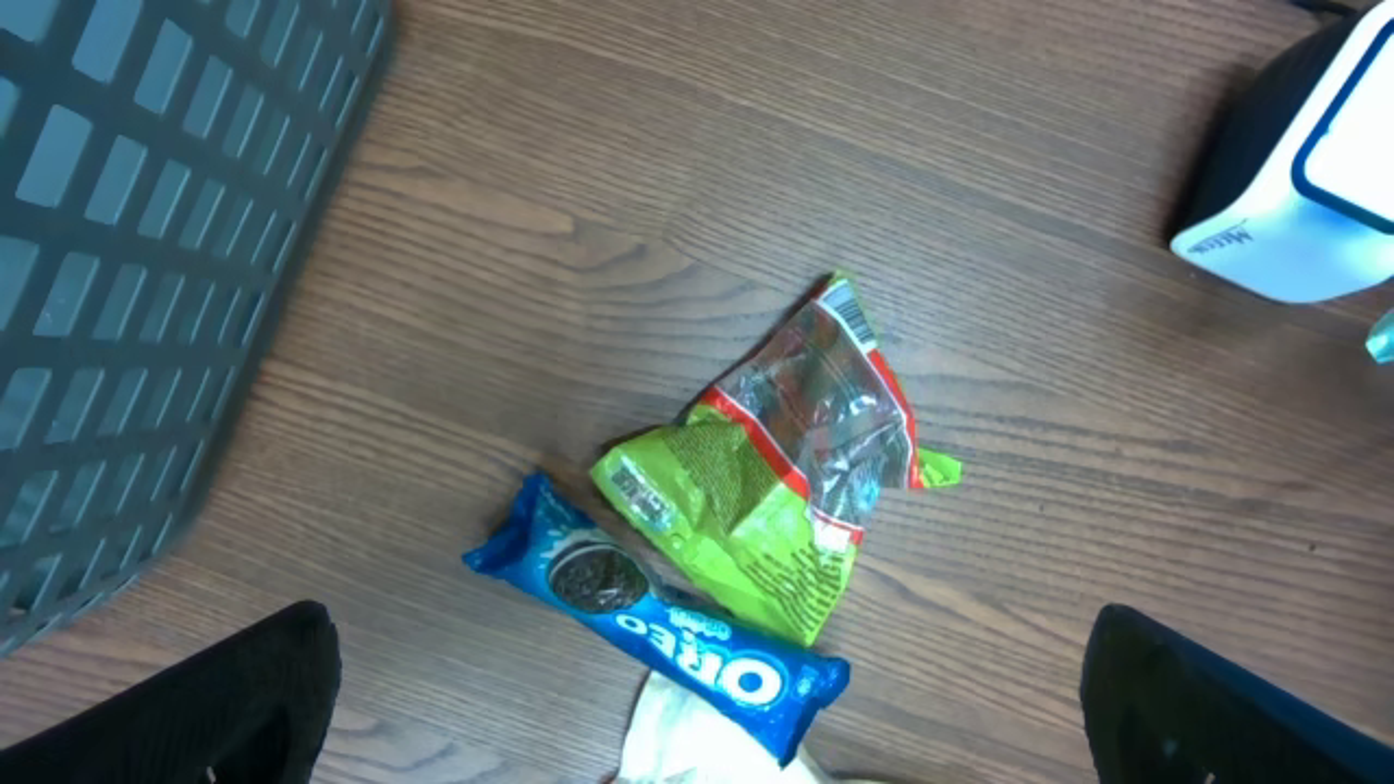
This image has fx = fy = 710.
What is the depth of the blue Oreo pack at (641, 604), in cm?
35.1
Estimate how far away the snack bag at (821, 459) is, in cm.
35.2
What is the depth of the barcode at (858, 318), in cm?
36.0
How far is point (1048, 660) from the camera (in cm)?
39.1
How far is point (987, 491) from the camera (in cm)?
38.9
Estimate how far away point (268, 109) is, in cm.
26.5
